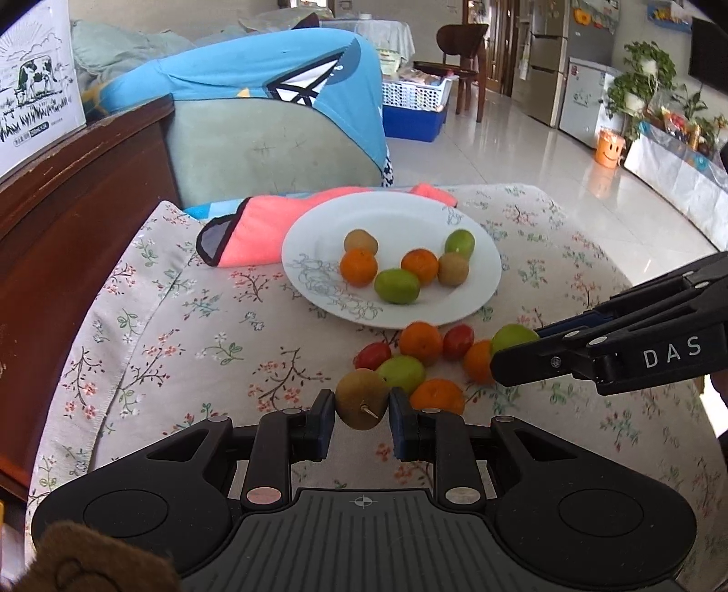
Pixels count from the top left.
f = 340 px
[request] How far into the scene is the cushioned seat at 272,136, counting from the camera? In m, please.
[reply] About 0.410 m.
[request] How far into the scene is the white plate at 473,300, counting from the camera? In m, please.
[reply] About 0.267 m.
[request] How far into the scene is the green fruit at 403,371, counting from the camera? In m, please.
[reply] About 0.205 m.
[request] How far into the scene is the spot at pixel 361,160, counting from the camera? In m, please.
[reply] About 0.447 m.
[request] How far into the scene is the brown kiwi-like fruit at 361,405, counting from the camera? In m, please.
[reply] About 0.147 m.
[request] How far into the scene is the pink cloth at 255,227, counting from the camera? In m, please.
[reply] About 0.322 m.
